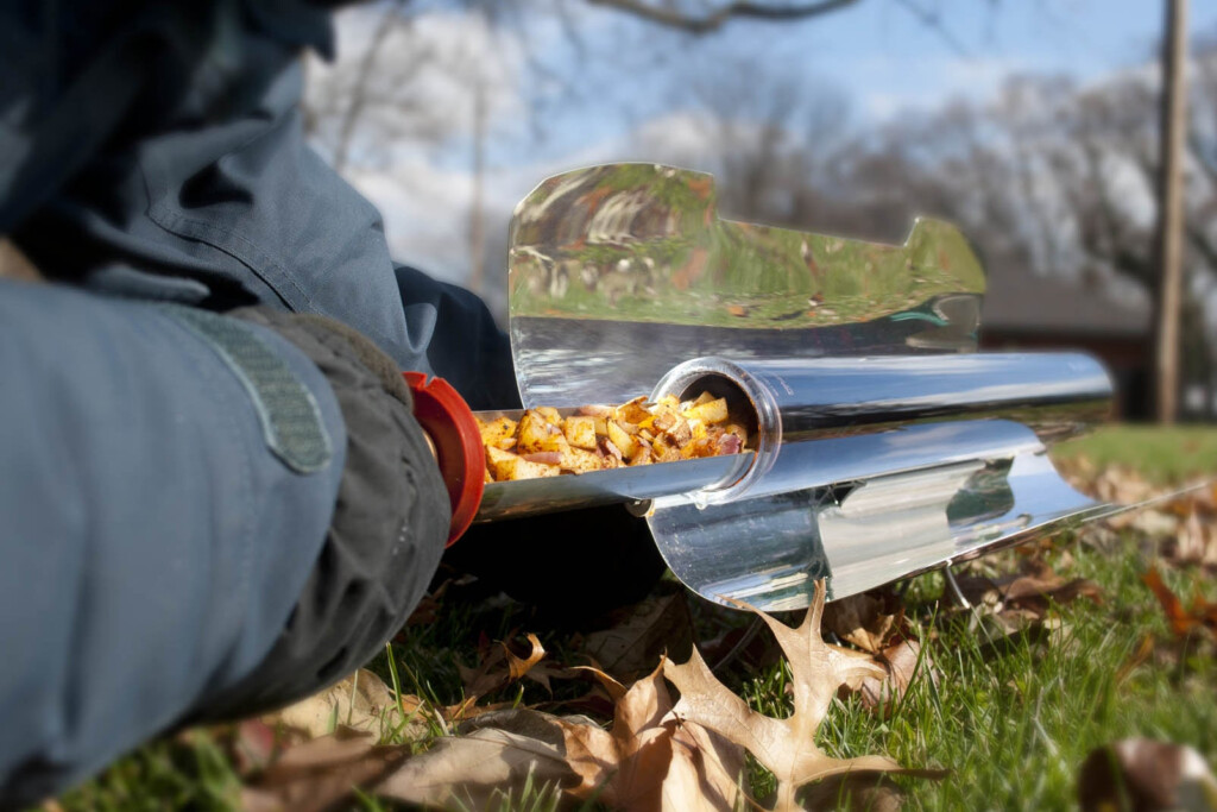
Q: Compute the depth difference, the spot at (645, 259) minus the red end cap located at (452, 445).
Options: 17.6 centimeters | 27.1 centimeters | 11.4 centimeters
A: 27.1 centimeters
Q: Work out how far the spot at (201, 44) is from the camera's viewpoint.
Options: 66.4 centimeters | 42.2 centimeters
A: 66.4 centimeters
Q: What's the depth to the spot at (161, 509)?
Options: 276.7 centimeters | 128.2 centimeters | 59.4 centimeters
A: 59.4 centimeters
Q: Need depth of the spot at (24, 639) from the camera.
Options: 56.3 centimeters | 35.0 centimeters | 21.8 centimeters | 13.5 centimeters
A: 56.3 centimeters
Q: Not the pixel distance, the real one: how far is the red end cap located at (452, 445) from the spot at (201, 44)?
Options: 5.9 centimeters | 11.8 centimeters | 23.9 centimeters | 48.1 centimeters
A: 23.9 centimeters
